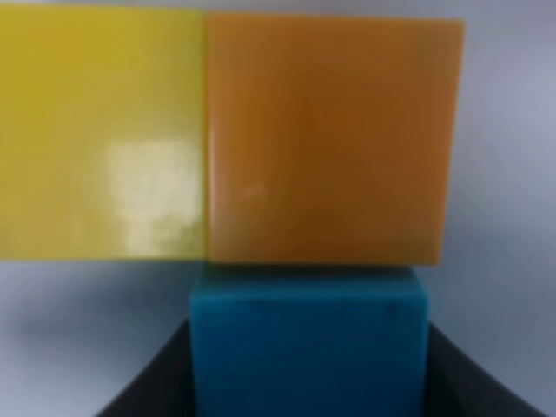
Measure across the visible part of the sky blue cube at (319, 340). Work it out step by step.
Actual size ≈ 4.2 cm
Opposite edges: (190, 340), (427, 340)
Size in pixels = 427 - 190 = 237 px
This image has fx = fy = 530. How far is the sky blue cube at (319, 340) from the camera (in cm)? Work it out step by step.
Depth = focal length × actual size / size in pixels = 530 × 4.2 / 237 = 9.4 cm
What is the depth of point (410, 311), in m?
0.094
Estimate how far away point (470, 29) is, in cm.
12.1
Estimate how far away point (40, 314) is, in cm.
13.1
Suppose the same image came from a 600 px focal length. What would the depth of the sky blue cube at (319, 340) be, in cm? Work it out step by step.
Depth = focal length × actual size / size in pixels = 600 × 4.2 / 237 = 10.6 cm
